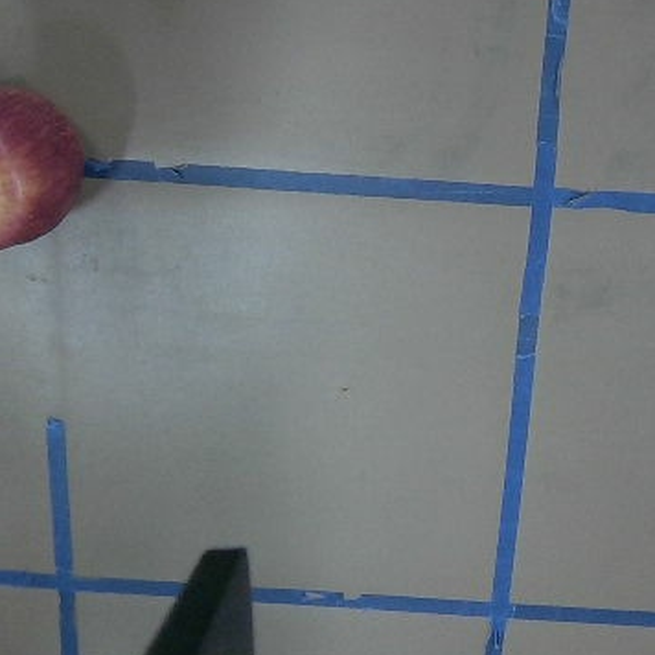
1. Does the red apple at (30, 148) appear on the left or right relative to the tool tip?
left
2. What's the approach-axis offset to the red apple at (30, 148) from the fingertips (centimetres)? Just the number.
21.8
